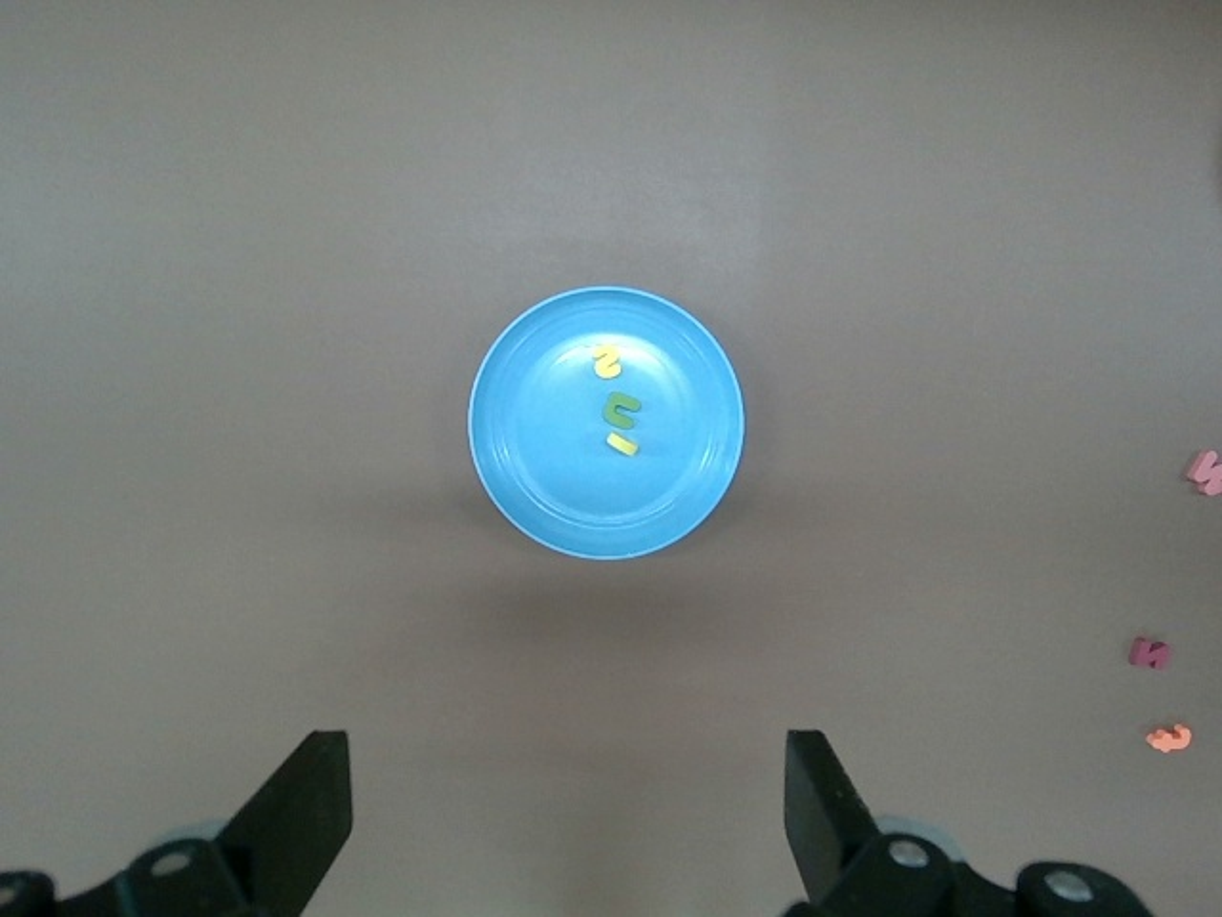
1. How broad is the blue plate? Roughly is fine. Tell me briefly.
The blue plate is approximately 20 cm in width.
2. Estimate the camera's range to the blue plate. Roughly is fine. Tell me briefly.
Looking through the camera, the blue plate is about 55 cm away.
